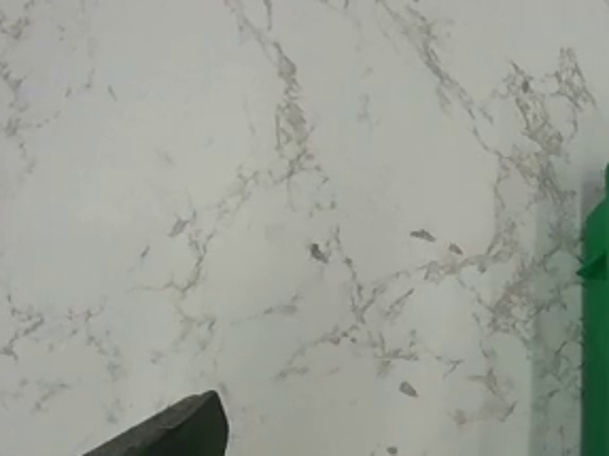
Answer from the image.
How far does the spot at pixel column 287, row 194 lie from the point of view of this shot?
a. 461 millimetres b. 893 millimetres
a
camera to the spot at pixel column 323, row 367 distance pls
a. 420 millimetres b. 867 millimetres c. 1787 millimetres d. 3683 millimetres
a
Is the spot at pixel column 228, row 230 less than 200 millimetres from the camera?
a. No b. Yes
a
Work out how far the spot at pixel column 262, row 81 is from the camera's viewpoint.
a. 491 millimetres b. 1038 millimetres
a
